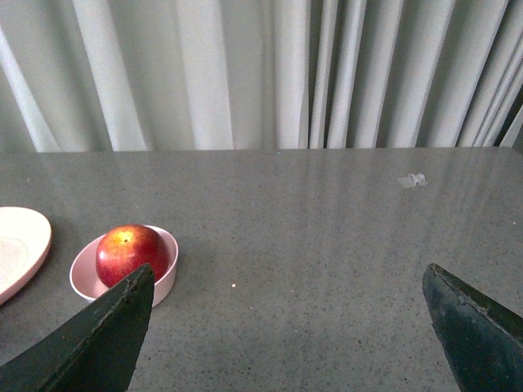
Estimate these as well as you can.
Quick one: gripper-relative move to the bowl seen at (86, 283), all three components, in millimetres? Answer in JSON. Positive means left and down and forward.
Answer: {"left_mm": 209, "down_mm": 198, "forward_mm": 195}
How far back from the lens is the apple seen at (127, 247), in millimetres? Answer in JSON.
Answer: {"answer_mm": 339}
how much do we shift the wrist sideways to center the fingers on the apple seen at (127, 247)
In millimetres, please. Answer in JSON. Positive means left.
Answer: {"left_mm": 149}
